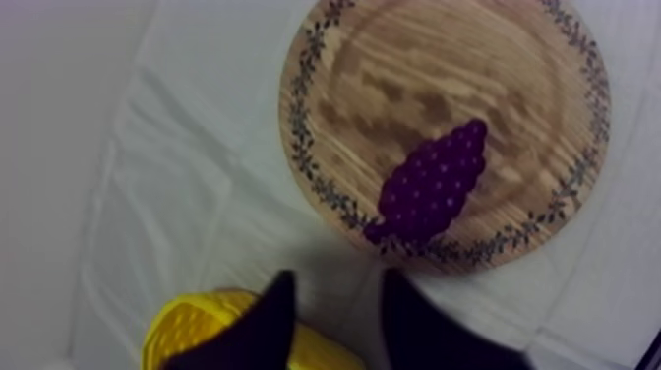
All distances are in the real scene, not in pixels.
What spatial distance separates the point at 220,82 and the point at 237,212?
16.4cm

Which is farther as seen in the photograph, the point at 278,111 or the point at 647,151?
the point at 278,111

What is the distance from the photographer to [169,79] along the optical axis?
0.483 meters

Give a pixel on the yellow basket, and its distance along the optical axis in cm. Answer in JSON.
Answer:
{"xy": [187, 324], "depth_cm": 37.2}

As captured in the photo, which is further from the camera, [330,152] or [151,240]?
[151,240]

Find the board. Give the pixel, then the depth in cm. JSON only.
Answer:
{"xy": [444, 70], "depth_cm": 34.7}

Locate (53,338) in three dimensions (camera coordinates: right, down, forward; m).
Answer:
(-0.504, 0.273, 0.517)

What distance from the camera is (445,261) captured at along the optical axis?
0.355 metres

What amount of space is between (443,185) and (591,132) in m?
0.156

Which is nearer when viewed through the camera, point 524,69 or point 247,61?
point 524,69

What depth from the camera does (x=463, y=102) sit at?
34.1cm

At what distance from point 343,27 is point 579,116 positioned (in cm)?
25.5

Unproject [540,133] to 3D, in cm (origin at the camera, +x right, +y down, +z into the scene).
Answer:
(19.5, -5.1, 31.2)

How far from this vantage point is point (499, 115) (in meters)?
0.327

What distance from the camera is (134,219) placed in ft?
1.709

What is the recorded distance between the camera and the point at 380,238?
376 mm

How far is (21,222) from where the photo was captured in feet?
1.322

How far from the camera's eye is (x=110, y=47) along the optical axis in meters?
0.440

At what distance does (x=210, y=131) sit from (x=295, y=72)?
140mm
